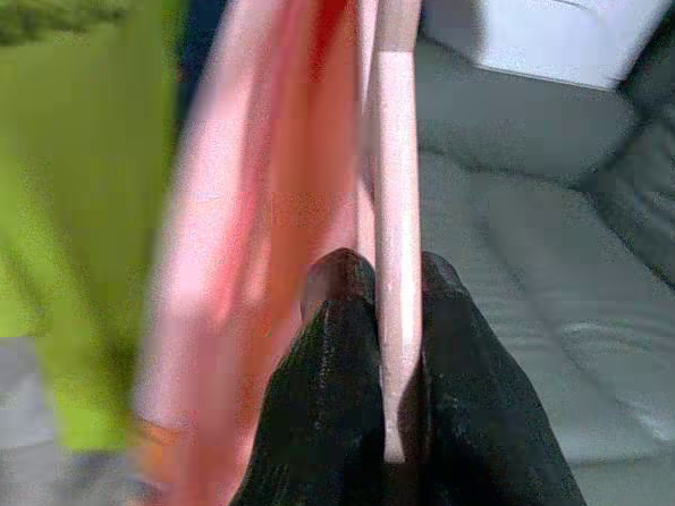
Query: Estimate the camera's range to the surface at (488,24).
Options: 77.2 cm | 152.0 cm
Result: 77.2 cm
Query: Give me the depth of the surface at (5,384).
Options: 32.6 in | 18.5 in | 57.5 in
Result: 32.6 in
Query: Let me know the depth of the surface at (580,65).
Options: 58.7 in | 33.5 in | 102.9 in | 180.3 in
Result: 33.5 in
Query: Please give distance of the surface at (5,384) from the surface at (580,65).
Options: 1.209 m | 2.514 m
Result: 1.209 m
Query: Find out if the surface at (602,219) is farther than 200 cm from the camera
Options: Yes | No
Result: No
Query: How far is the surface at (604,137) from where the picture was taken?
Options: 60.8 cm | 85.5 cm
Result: 85.5 cm
